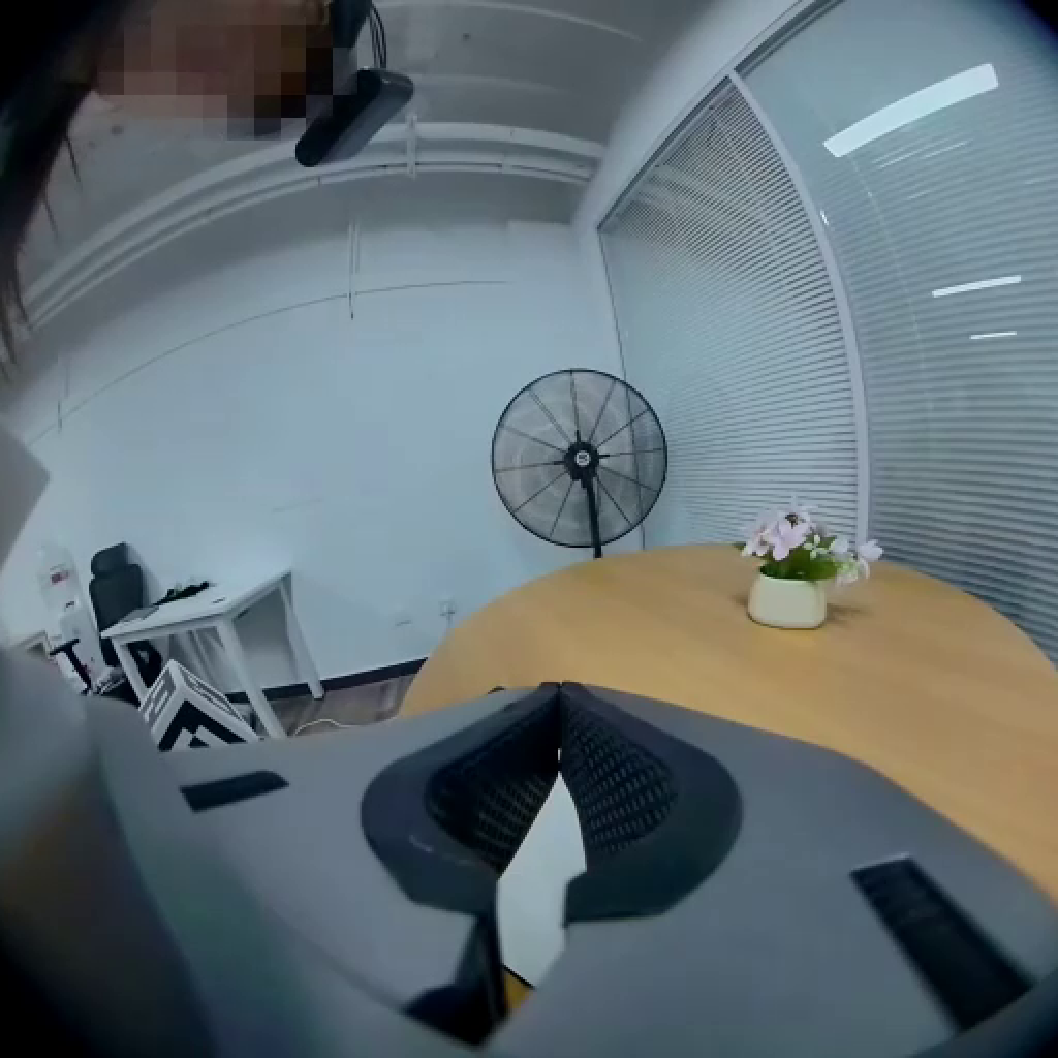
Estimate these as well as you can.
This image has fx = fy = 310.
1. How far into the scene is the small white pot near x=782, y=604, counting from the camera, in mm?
~408 mm
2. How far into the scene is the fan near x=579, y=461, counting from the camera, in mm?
~1366 mm
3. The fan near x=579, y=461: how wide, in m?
~0.763 m
